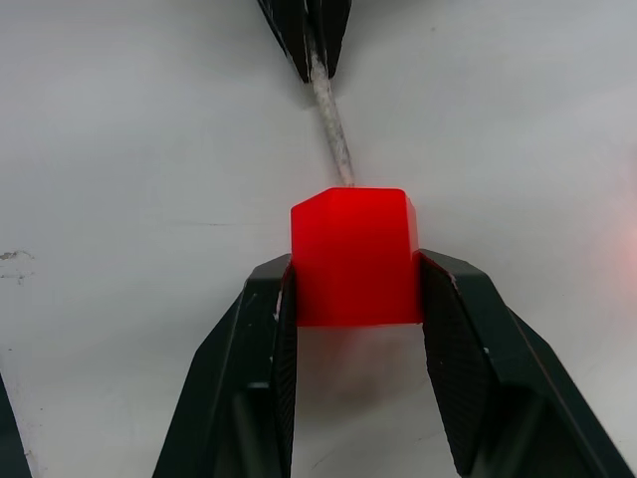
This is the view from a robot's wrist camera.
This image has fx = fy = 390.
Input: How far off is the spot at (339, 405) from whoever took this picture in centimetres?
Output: 9.2 centimetres
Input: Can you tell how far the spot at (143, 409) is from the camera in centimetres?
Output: 9.3 centimetres
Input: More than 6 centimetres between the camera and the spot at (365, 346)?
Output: yes
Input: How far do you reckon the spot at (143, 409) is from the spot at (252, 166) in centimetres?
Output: 6.8 centimetres
